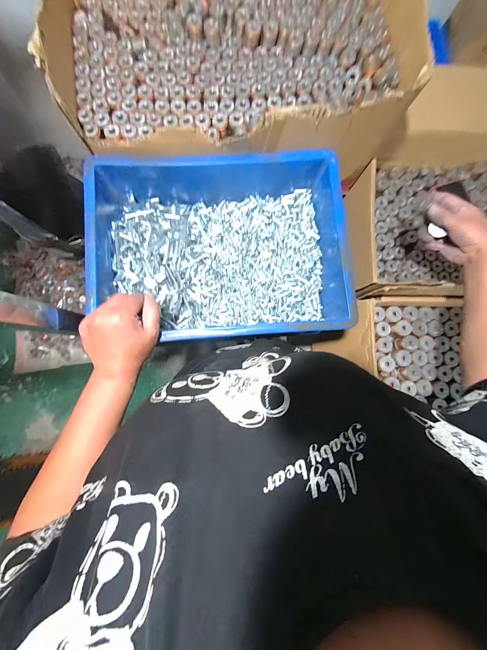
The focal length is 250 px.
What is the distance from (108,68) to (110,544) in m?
0.579

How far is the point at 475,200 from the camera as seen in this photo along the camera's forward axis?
0.589 meters

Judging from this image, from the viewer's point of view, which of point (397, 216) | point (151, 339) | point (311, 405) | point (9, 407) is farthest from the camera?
point (9, 407)

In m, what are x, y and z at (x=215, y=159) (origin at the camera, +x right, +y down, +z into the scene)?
(-0.046, -0.269, 0.406)

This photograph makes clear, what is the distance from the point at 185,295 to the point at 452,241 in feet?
1.528

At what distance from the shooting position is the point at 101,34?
1.240 ft

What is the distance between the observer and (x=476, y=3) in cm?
75.3

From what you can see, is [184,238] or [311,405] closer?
[311,405]

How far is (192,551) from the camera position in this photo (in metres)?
0.141

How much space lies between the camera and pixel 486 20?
2.425 ft

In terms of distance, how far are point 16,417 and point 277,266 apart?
5.163 feet

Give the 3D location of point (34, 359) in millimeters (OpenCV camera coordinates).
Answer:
(-1072, 179, 1282)

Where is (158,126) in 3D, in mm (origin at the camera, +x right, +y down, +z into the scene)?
(-127, -296, 373)

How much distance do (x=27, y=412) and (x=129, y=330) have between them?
1424 millimetres

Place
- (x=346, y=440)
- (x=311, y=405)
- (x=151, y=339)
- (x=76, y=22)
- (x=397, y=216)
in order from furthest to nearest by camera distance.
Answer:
1. (x=397, y=216)
2. (x=76, y=22)
3. (x=151, y=339)
4. (x=311, y=405)
5. (x=346, y=440)

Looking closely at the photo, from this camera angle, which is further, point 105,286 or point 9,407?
point 9,407

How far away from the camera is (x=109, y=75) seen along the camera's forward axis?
37.3 centimetres

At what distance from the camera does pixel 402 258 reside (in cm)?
57.7

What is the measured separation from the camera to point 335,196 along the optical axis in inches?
16.00

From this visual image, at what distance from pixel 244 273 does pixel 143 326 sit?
0.721 ft

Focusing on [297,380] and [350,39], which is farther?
[350,39]

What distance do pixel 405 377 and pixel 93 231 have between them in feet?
2.119

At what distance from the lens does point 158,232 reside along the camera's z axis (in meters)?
0.439
